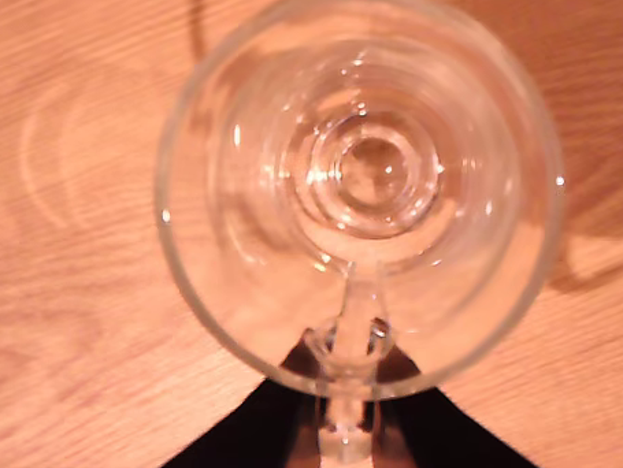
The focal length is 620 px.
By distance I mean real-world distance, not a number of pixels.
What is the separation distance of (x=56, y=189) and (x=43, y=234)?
0.057ft

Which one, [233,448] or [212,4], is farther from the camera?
[212,4]

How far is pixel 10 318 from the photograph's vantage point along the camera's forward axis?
234mm

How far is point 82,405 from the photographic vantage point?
23.4 cm

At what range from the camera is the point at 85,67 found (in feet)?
0.714

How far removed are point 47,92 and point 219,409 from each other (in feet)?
0.418

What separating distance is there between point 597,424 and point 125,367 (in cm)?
16.4

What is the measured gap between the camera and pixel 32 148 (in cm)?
22.4

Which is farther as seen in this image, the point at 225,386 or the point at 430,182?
the point at 225,386

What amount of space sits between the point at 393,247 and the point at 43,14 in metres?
0.153

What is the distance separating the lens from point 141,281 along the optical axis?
0.737ft

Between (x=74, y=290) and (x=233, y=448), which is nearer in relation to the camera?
(x=233, y=448)

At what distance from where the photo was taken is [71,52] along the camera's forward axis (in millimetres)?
218

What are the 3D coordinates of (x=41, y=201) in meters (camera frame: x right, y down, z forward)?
(-0.096, -0.012, 0.226)

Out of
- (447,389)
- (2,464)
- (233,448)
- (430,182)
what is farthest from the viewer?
(2,464)

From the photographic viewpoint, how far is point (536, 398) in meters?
0.208

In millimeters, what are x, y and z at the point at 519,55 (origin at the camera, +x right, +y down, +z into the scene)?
(66, -57, 195)

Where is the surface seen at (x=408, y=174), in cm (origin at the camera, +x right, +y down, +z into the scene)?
(2.3, -1.4, 14.7)

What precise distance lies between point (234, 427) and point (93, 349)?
0.509 ft

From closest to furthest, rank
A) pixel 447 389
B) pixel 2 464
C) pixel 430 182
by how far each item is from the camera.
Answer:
1. pixel 430 182
2. pixel 447 389
3. pixel 2 464

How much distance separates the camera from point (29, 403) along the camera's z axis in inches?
9.34

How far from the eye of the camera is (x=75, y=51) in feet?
0.713
